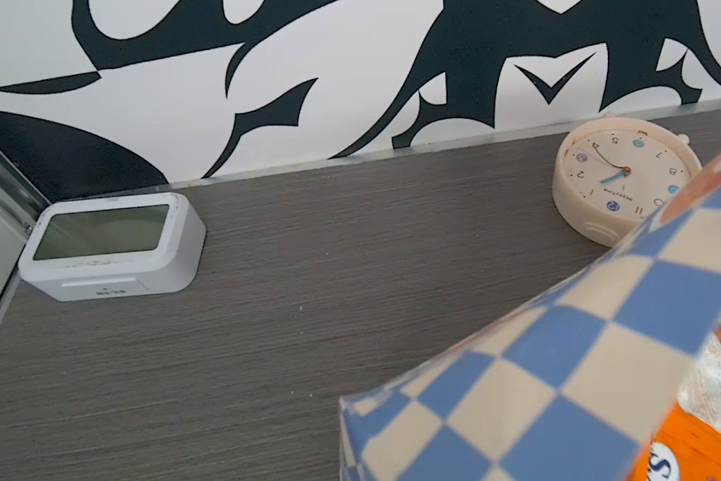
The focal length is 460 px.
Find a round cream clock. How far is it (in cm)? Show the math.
Position in the image: (625, 178)
Edge pixels: (561, 215), (665, 129)
Size in the image = √((665 - 561)² + (215 - 129)²) = 135 px
Actual size ≈ 13.2 cm
Depth = focal length · actual size / size in the image = 460 · 13.2 / 135 = 45.0 cm
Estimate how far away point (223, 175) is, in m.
0.540
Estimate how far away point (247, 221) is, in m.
0.464
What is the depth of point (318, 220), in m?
0.457
